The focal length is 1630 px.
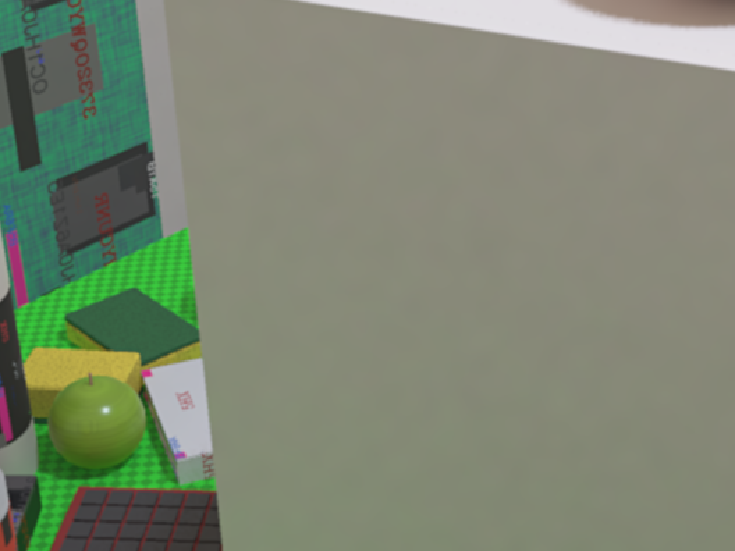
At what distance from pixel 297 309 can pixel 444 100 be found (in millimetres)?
105

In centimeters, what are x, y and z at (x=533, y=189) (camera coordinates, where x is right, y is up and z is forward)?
(5.0, 2.6, 48.6)

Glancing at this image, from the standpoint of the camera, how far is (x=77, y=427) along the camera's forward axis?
1217 mm

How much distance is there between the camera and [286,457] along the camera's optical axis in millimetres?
592

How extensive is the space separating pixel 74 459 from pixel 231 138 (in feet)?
2.427

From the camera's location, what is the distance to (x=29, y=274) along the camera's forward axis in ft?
5.392

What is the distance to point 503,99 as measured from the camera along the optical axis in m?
0.477

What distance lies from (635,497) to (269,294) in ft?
0.465

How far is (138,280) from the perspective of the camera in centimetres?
151.2

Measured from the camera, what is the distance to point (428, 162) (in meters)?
0.501

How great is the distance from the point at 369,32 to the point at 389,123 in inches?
1.15

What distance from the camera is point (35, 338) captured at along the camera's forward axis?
1429 mm

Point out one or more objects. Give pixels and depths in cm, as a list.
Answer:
- sponge (135,330): 138.5 cm

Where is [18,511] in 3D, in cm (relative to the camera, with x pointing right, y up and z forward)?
(-24.5, -16.6, 116.3)

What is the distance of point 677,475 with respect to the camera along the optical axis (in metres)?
0.508
